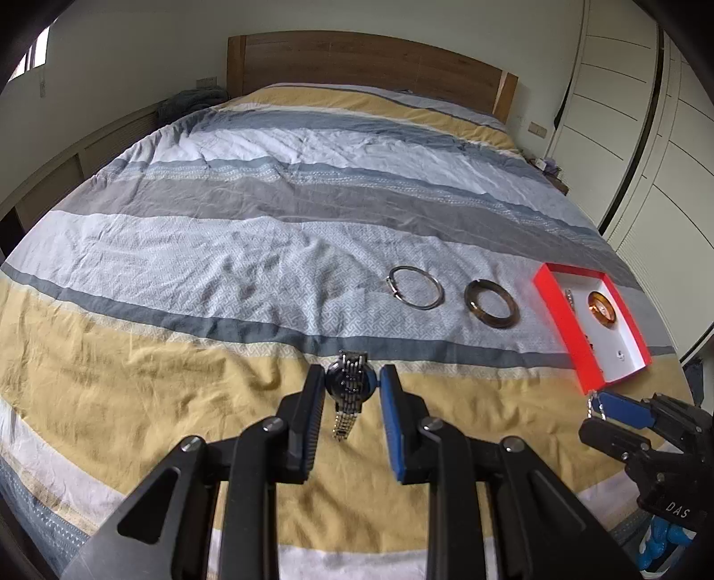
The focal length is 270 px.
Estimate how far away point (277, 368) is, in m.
0.224
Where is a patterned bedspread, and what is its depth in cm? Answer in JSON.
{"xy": [177, 296], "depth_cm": 25.7}
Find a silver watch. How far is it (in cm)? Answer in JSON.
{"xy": [350, 379], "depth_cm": 11.3}
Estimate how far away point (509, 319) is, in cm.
30.0
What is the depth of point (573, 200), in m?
1.315
